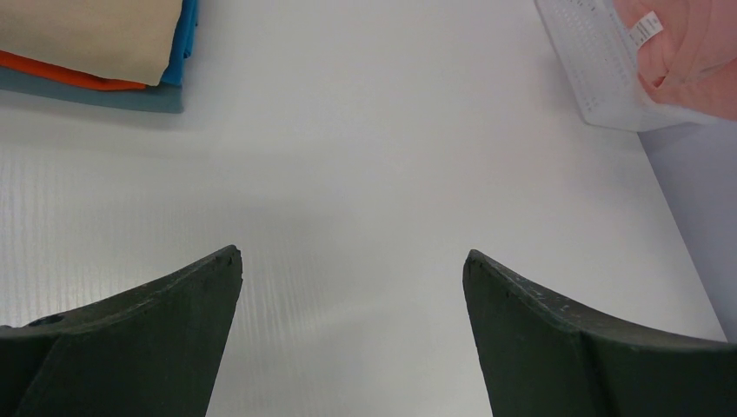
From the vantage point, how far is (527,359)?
3.51 inches

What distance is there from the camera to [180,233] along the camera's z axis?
0.27 m

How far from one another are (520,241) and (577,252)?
0.354 ft

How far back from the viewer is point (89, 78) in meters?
0.25

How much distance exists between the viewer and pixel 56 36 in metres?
0.20

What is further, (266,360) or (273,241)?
(273,241)

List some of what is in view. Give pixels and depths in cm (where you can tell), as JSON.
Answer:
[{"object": "white mesh basket", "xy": [600, 69]}, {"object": "orange-red t-shirt", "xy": [69, 76], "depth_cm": 24.7}, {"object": "blue t-shirt", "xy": [187, 39], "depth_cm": 27.2}]

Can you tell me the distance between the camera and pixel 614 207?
574 millimetres

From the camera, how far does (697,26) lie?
0.46 metres

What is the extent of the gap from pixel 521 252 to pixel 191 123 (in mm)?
369

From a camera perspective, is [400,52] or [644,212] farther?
[644,212]

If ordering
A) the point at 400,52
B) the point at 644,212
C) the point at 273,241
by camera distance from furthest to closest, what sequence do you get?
1. the point at 644,212
2. the point at 400,52
3. the point at 273,241

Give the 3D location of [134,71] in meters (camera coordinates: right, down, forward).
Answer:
(-0.144, -0.086, 0.229)

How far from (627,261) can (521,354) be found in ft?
1.86

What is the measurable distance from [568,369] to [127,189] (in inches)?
11.22

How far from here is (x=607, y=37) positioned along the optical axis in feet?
1.91

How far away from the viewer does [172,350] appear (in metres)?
0.10

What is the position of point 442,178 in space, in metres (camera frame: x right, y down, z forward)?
(0.083, -0.036, 0.415)
